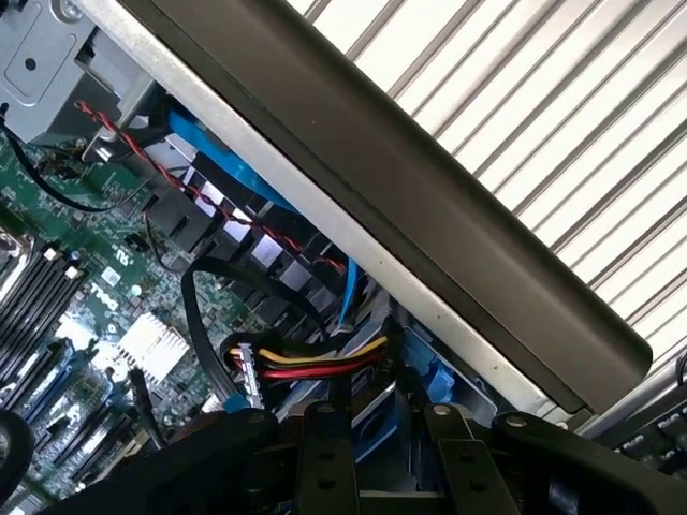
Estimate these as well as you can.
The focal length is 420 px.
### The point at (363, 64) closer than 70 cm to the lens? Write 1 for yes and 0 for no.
1

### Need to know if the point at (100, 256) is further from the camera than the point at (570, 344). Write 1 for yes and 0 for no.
1

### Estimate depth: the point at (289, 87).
13.9 cm

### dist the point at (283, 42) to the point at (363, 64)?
17.7 cm

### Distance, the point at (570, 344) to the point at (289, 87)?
13.1 cm

